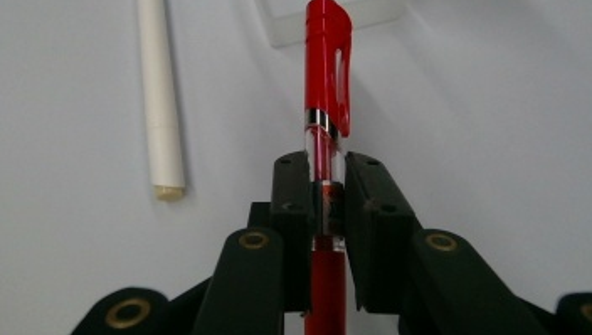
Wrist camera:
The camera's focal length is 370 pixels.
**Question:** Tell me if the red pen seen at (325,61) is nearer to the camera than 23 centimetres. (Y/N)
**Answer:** Y.

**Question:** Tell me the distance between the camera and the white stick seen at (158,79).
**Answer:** That's 16.0 centimetres.

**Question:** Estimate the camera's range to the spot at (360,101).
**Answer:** It's 16.7 centimetres away.

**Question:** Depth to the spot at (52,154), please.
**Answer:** I'd say 15.5 centimetres.

